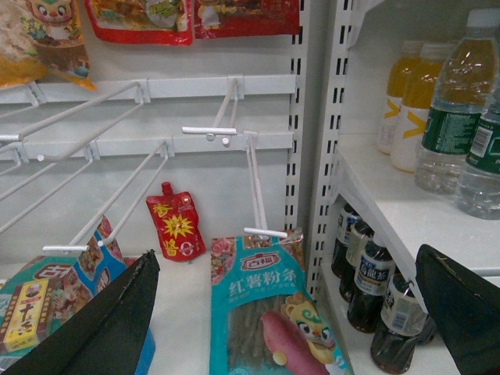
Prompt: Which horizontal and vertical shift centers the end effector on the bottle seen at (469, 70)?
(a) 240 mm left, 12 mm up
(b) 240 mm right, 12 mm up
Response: (b)

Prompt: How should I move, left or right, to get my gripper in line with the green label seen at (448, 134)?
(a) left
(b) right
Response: (b)

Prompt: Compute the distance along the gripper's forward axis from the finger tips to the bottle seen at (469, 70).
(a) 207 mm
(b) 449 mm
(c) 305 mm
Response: (c)

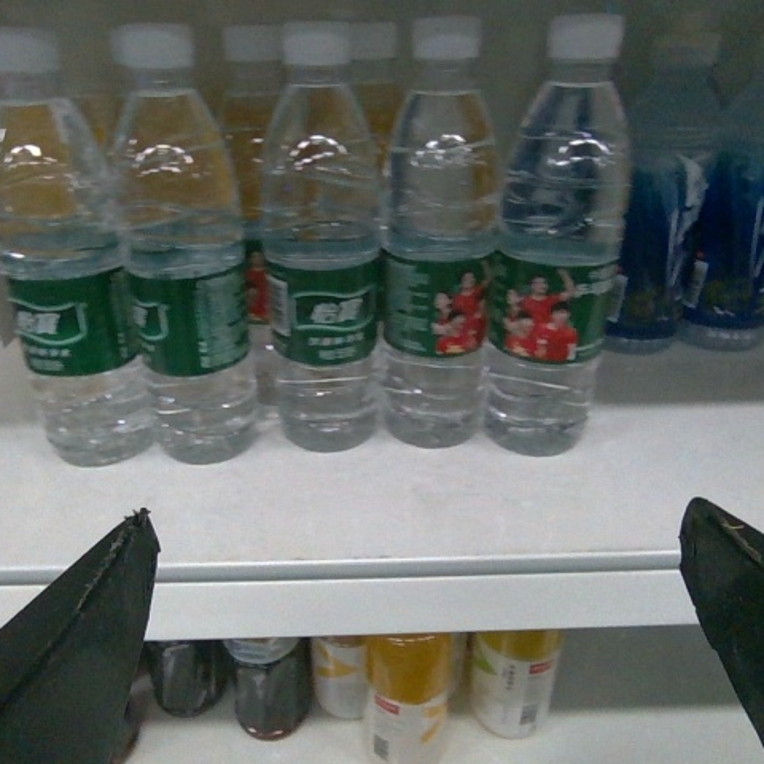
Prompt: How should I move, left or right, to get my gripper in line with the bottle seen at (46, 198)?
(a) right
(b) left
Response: (b)

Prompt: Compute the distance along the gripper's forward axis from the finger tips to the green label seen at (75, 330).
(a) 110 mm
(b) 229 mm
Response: (b)

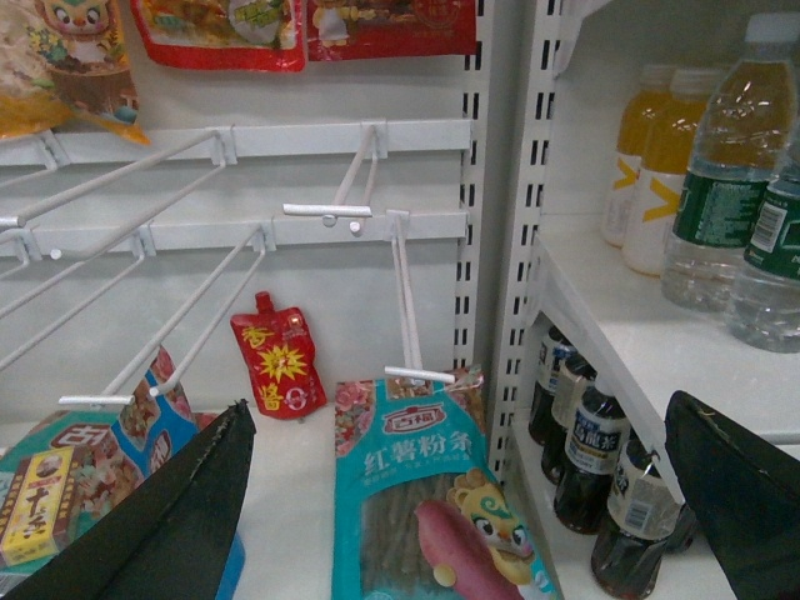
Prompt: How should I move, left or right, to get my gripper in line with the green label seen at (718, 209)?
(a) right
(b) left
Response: (a)

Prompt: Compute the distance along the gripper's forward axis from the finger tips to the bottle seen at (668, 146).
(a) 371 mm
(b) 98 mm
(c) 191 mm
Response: (a)

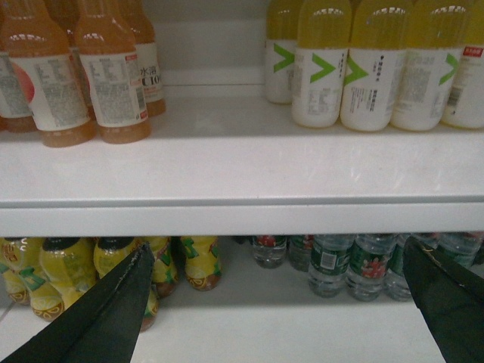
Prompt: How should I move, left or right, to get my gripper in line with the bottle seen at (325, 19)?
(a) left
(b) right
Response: (b)

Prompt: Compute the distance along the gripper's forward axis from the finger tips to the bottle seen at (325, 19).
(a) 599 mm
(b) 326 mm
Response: (b)

